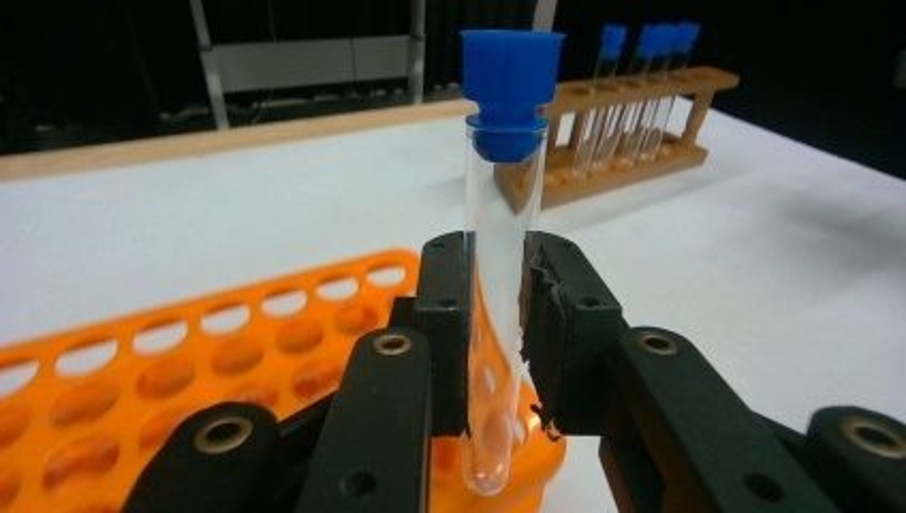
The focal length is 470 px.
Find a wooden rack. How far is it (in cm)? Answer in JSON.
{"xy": [704, 80], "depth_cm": 40.4}
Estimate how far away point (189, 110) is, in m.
1.972
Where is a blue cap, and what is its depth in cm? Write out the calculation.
Position in the image: (511, 58)
Edge pixels: (512, 30), (512, 161)
Size in the image = 161 - 30 = 131 px
Real size ≈ 1.7 cm
Distance = focal length · real size / size in the image = 470 · 1.7 / 131 = 6.1 cm
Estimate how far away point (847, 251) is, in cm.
35.4
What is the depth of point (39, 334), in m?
0.226
